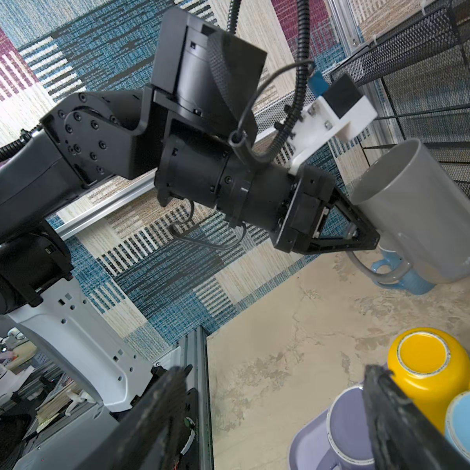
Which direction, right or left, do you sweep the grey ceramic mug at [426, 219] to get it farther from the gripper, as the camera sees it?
right
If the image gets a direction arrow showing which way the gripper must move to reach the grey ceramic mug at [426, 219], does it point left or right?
right
